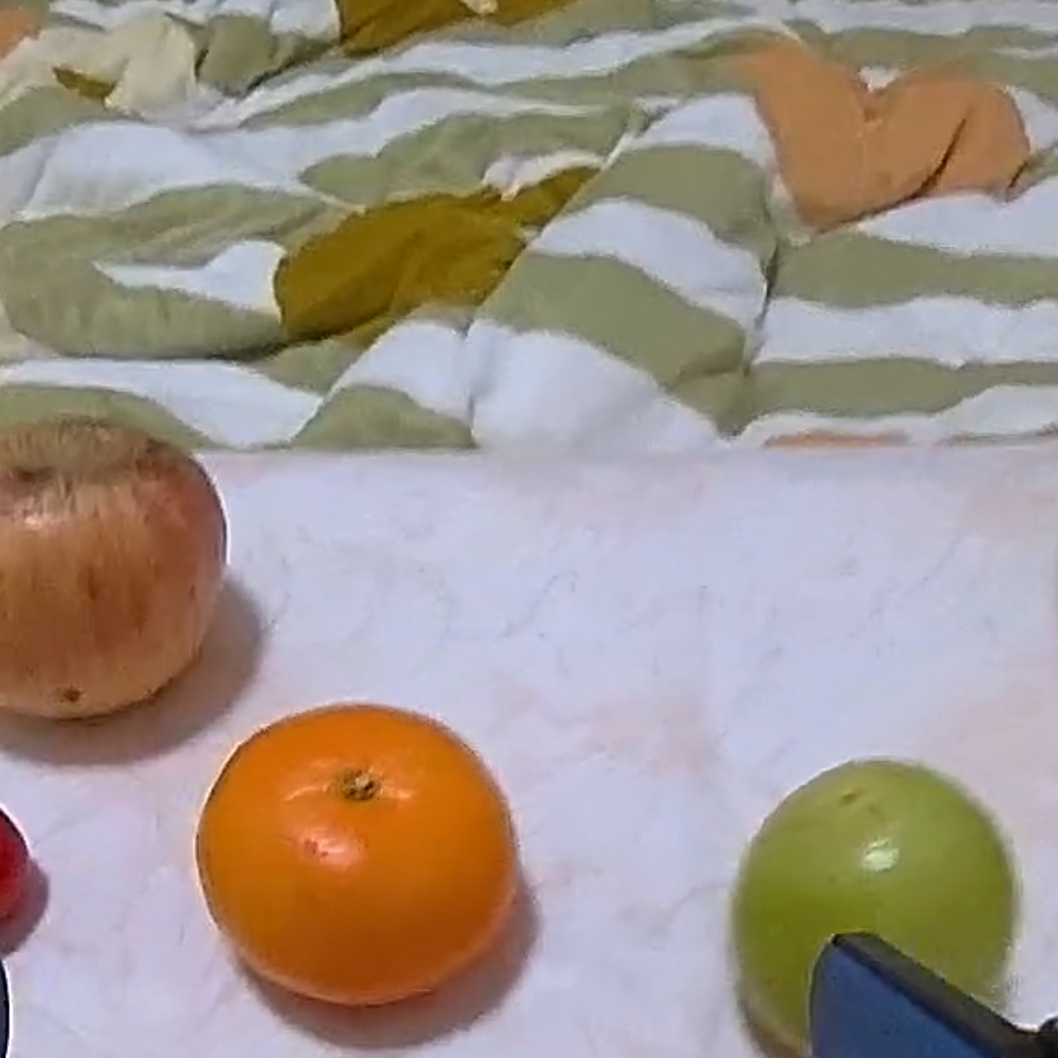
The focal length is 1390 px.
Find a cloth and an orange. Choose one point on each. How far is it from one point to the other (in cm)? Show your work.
Cloth: pixel (607, 594), depth ≈ 32.9 cm
Orange: pixel (357, 854), depth ≈ 23.5 cm
Offset across the image ≈ 7.3 cm
Depth offset = 32.9 − 23.5 = 9.4 cm
Distance = √(offset across the image² + depth offset²) = √(7.3² + 9.4²) = 11.9 cm
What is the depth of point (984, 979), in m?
0.21
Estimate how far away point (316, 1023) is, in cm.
25.5
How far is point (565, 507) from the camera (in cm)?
35.3
